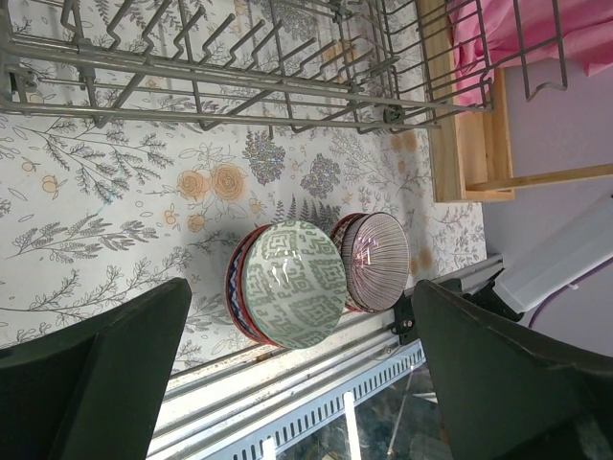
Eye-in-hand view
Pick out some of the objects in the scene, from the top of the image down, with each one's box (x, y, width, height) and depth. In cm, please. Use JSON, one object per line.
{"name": "pink cloth", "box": [448, 0, 165, 105], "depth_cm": 63.7}
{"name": "metal dish rack", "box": [0, 0, 566, 133], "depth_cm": 55.6}
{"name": "wooden frame", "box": [417, 0, 196, 202], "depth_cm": 76.1}
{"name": "striped bowl", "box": [341, 213, 68, 98], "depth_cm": 47.5}
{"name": "green patterned bowl", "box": [242, 220, 105, 129], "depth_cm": 39.4}

